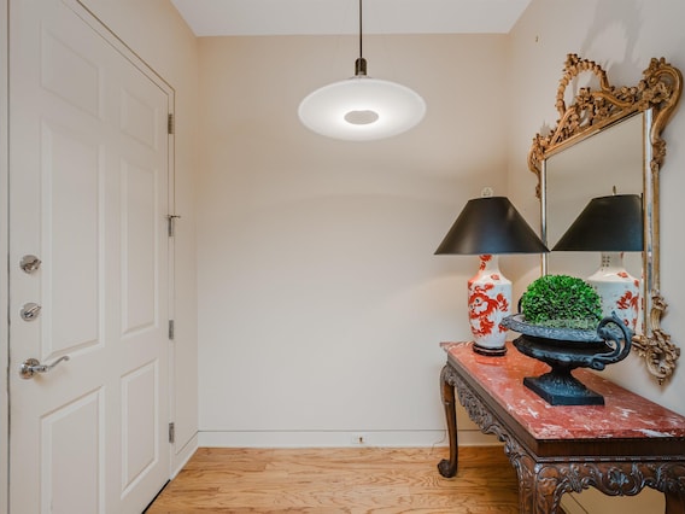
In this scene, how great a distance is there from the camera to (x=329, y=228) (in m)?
2.23

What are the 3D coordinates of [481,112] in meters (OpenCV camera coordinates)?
(0.98, -1.01, 2.20)

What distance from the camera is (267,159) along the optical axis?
2.25 m

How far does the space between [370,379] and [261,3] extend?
2.51m

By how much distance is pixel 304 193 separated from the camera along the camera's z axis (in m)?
2.24

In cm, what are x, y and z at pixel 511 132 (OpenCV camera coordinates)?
(116, -85, 215)

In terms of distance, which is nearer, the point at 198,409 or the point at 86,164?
the point at 86,164

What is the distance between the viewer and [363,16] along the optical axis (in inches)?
80.2

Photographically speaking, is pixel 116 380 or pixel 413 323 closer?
pixel 116 380

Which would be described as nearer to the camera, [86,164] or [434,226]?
[86,164]

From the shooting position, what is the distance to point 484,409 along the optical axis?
1.29 m

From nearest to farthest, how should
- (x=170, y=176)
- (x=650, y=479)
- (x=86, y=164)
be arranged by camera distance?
(x=650, y=479) < (x=86, y=164) < (x=170, y=176)

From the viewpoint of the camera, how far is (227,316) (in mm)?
2261

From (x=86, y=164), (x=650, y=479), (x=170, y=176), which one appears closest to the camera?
(x=650, y=479)

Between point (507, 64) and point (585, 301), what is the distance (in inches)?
75.1

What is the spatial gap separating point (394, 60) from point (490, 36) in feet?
2.22

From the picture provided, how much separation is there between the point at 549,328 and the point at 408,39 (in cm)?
213

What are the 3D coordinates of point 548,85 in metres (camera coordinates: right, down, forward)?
(1.15, -0.96, 1.76)

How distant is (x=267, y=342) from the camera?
2252 mm

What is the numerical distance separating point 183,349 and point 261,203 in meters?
1.08

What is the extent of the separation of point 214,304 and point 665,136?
245 cm

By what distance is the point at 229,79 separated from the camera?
227 cm

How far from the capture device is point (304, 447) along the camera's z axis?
86.9 inches
